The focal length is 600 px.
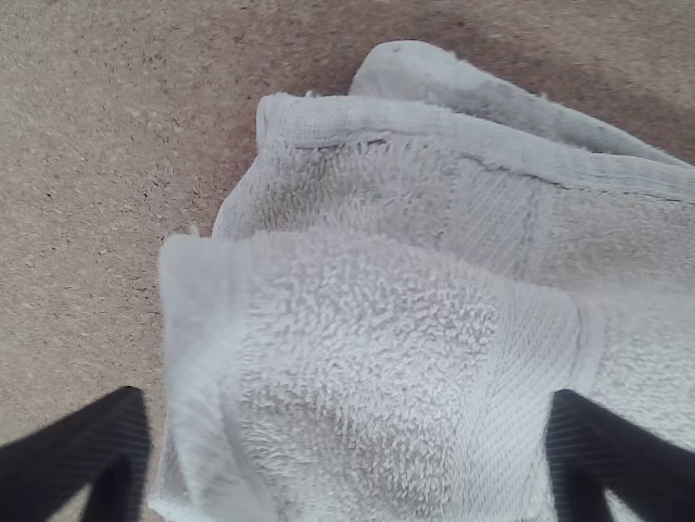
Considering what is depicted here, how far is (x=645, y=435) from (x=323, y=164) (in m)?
0.09

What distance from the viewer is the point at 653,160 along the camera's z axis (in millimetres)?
140

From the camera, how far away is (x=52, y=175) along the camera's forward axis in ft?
0.43

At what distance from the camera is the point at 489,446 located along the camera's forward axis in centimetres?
11.8

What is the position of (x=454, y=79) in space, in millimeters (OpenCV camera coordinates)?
(23, -44, 129)

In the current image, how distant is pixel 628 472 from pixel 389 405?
0.181 feet

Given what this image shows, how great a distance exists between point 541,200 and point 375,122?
44mm

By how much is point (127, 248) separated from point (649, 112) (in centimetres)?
14.5

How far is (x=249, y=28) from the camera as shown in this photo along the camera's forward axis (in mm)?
128

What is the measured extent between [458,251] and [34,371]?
0.12 meters

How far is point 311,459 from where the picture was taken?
0.378ft

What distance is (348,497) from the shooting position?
4.62 inches

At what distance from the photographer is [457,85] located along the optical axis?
129mm

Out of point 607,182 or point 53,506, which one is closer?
point 53,506

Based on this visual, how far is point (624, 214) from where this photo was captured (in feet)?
0.46

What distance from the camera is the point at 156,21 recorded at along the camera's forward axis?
124 mm

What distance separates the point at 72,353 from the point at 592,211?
0.14 meters

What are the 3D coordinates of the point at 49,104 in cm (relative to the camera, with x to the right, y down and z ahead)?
(-7.7, -4.3, 12.6)

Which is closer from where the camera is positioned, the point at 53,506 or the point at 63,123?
the point at 53,506

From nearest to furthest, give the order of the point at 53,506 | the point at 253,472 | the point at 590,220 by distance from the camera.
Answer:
1. the point at 53,506
2. the point at 253,472
3. the point at 590,220

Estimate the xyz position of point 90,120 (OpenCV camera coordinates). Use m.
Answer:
(-0.064, -0.038, 0.128)

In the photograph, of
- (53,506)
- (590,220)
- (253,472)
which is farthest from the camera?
(590,220)

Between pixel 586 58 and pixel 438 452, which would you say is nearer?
pixel 438 452
